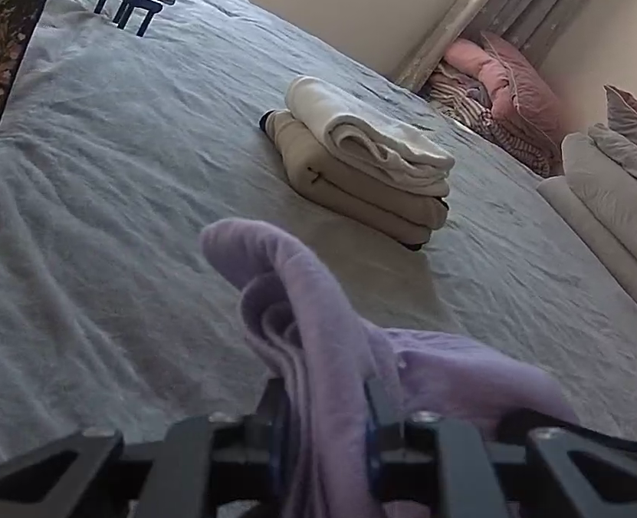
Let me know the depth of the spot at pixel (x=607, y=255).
56.1 in or so.
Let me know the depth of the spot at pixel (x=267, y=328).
6.1 in or so.
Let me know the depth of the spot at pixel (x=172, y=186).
17.4 in or so.
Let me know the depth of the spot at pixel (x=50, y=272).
11.2 in or so.
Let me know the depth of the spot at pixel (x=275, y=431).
4.2 in or so.
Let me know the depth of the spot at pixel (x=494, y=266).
31.0 in or so.
